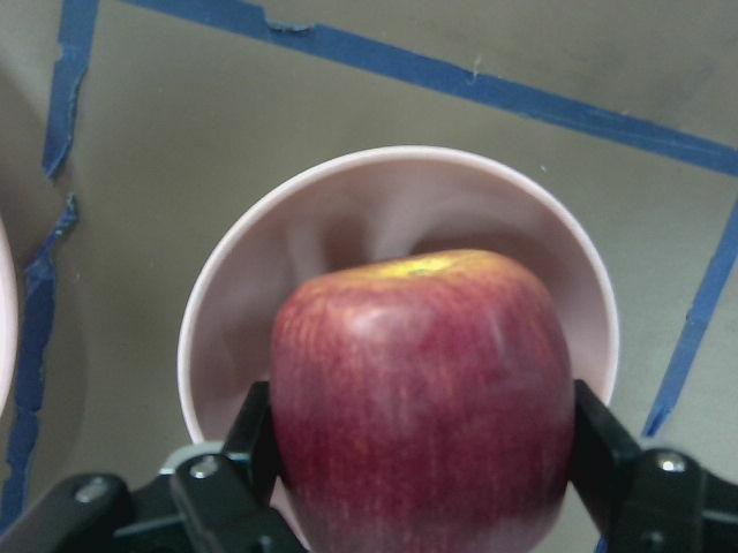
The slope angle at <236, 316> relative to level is 31°.
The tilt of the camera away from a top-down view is 16°.
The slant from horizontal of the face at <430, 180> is 13°.
